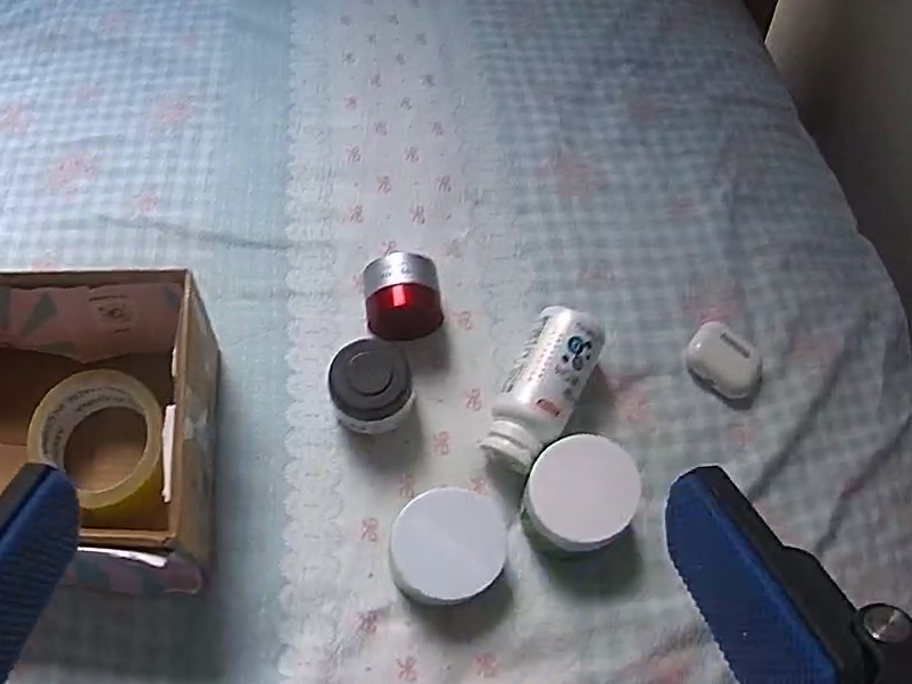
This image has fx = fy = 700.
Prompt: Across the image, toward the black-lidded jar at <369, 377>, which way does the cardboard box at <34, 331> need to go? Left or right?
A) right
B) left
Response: A

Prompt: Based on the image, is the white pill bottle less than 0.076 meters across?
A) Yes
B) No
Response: A

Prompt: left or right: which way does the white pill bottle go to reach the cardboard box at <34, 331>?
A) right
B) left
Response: B

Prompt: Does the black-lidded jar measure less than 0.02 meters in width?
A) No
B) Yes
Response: A

